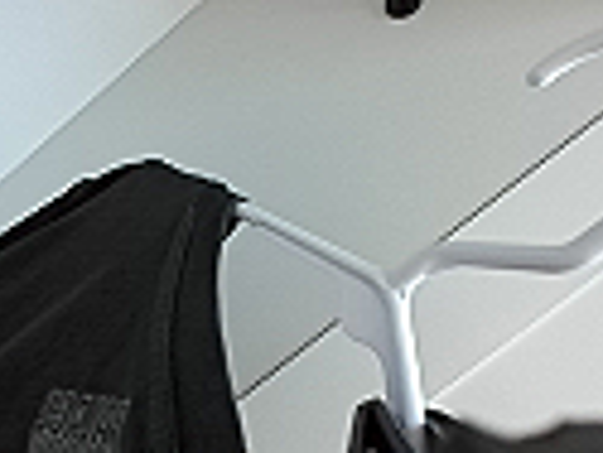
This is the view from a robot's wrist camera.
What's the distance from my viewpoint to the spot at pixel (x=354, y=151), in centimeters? 41.3
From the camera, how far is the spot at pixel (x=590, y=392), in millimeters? 329
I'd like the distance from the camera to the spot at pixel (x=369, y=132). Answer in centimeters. 41.2
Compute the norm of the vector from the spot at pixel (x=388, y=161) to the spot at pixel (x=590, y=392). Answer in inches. 9.9
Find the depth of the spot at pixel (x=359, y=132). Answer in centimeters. 41.7
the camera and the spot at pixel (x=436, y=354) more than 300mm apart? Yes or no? Yes
